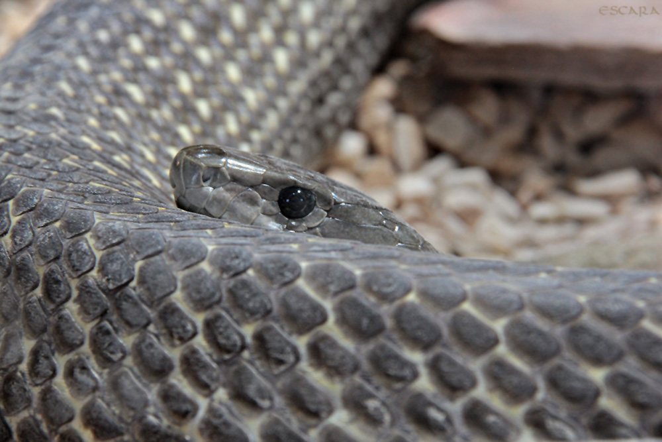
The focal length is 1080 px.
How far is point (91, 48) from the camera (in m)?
0.163
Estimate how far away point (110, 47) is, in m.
0.165
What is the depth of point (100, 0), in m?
0.171
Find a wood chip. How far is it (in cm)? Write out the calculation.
Location: (612, 184)
Endpoints: (572, 189), (643, 181)
Span in the image = sqrt((643 - 572)^2 + (189 - 181)^2) = 71 px
Actual span: about 1.4 cm
Distance = focal length * actual span / span in the image = 1080 * 1.4 / 71 = 21.3 cm
